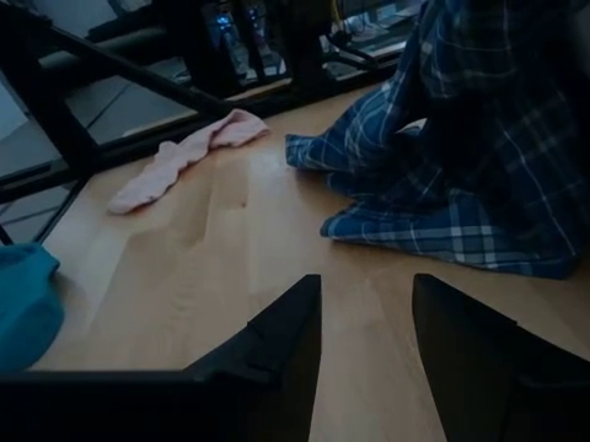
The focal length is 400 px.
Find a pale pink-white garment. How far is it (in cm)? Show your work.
Location: (240, 128)
Edges: (111, 200), (252, 115)
Apparent span = √((252 − 111)² + (200 − 115)²) = 165 px
True span ≈ 21.2 cm
Depth = focal length × true span ÷ apparent span = 400 × 21.2 ÷ 165 = 51.4 cm
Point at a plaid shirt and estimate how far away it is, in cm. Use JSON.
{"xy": [468, 188], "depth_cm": 28.1}
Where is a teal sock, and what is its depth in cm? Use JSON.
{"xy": [19, 268], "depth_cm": 35.7}
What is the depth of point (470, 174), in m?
0.278
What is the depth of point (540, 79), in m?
0.235
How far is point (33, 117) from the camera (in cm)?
54.8
